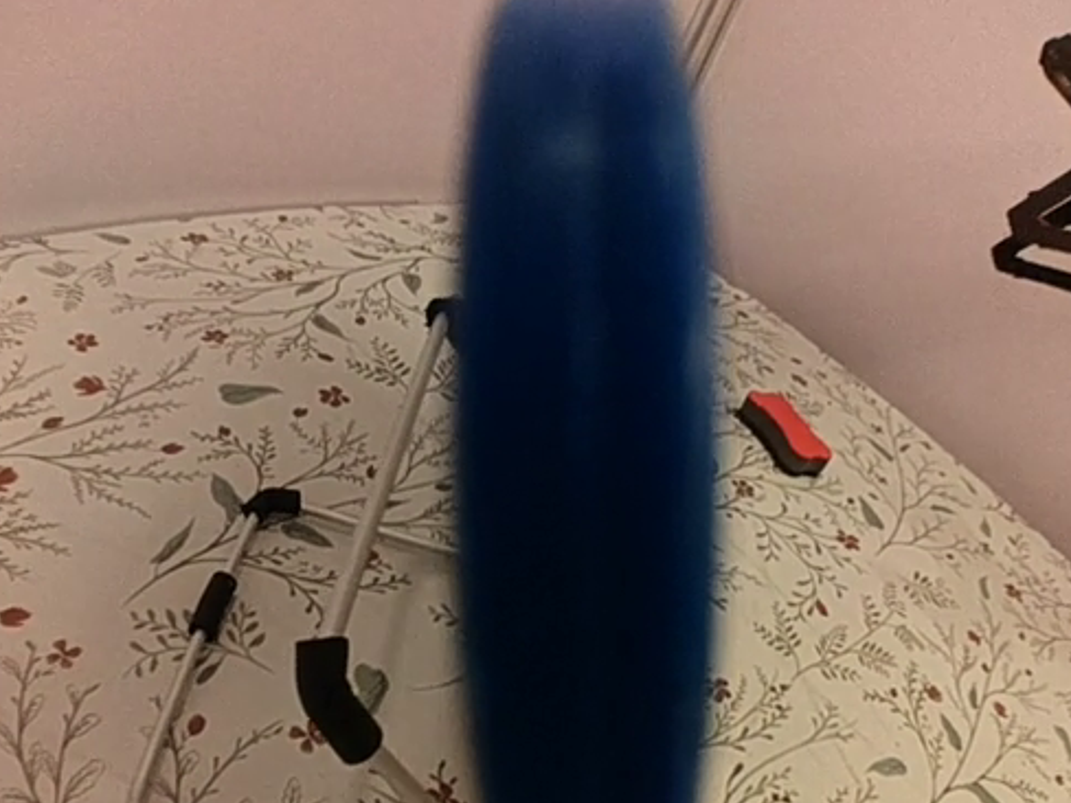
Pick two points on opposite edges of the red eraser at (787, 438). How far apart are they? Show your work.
Real size: about 7.2 cm
Opposite edges: (749, 393), (818, 473)
Size in pixels = sqrt((818 - 749)^2 + (473 - 393)^2) = 106 px
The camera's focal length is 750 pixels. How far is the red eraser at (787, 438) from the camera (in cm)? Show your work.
Distance = focal length * real size / size in pixels = 750 * 7.2 / 106 = 50.9 cm
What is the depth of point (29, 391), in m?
0.28
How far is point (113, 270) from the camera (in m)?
0.37
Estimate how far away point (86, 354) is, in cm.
31.5
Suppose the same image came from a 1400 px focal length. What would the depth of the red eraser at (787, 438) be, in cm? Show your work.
Distance = focal length * real size / size in pixels = 1400 * 7.2 / 106 = 95.1 cm
